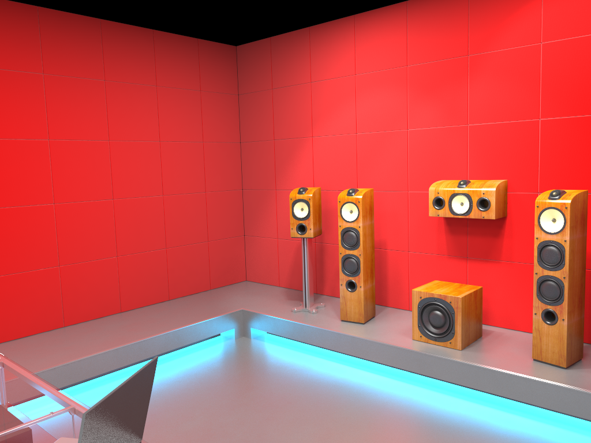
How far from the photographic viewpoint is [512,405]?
3113 millimetres

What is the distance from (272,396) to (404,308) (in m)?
1.51

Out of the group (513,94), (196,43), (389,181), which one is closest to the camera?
(513,94)

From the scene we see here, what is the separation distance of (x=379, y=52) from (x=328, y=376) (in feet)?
8.57

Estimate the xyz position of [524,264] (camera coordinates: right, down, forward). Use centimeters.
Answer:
(162, 30, 362)

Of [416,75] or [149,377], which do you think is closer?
[149,377]

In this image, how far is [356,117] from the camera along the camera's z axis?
4.44 metres

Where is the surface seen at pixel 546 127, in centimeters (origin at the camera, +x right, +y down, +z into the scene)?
(169, -63, 344)

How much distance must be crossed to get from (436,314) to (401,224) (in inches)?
39.8

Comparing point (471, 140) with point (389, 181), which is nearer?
point (471, 140)

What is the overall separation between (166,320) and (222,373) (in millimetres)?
790

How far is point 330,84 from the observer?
459 centimetres

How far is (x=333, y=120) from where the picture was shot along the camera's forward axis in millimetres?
4609

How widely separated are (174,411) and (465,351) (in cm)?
190

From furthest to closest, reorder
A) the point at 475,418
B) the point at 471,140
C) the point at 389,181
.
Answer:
the point at 389,181 > the point at 471,140 > the point at 475,418

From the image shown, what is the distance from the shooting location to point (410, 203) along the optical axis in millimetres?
4178

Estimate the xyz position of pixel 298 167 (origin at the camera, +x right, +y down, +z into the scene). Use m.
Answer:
(0.03, -0.52, 4.95)

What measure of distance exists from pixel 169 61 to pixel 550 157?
334cm

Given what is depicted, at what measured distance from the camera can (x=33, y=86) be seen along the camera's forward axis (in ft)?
12.7

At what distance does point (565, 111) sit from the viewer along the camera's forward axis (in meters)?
3.35

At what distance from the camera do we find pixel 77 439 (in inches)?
59.4

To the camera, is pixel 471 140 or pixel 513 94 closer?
pixel 513 94

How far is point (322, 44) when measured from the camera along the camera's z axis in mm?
4600
